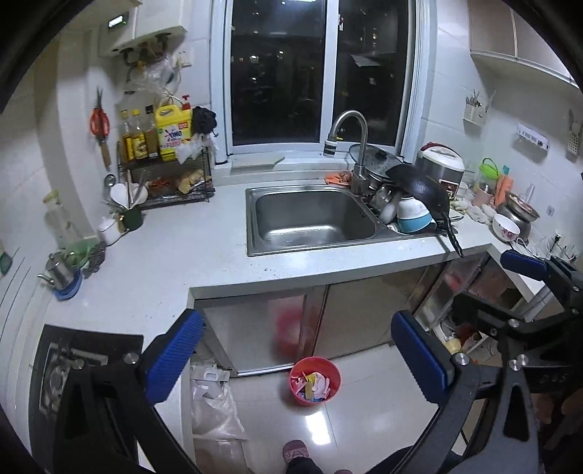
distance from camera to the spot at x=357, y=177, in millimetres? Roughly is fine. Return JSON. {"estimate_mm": 828}
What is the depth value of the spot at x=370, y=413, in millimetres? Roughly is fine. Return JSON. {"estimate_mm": 815}
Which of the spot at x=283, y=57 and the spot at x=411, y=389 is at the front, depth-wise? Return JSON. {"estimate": "spot at x=283, y=57"}
